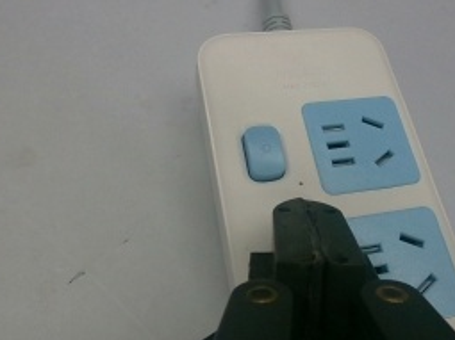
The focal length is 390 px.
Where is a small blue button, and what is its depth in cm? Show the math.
Pixel: (263, 143)
Endpoints: (245, 153), (282, 153)
Size in pixels = 282 - 245 = 37 px
Physical size ≈ 1.2 cm
Distance from the camera = focal length × physical size / size in pixels = 390 × 1.2 / 37 = 12.6 cm
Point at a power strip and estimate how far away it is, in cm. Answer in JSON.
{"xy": [313, 139], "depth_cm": 12.6}
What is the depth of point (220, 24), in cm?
17.8
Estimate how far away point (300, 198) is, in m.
0.115
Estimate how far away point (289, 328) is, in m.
0.062
